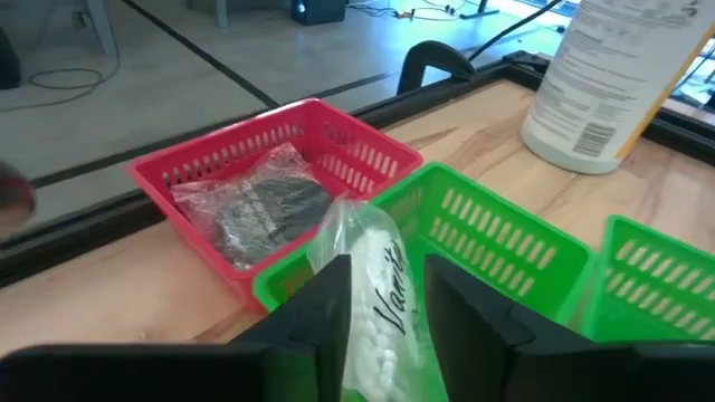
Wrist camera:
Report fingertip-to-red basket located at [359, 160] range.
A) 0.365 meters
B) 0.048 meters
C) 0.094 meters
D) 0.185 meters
D)
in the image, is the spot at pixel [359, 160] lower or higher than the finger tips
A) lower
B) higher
B)
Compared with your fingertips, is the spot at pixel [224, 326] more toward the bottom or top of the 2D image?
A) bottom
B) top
A)
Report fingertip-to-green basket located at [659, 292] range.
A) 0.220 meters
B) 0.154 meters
A)
